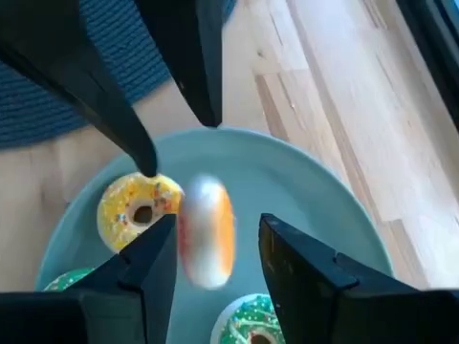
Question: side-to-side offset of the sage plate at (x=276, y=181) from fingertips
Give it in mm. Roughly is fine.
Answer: Right 43 millimetres.

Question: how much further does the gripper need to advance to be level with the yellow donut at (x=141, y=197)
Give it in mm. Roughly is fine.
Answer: 59 millimetres.

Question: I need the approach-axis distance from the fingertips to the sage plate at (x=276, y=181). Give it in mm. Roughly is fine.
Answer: 85 millimetres.

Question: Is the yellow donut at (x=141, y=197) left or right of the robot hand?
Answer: Left.

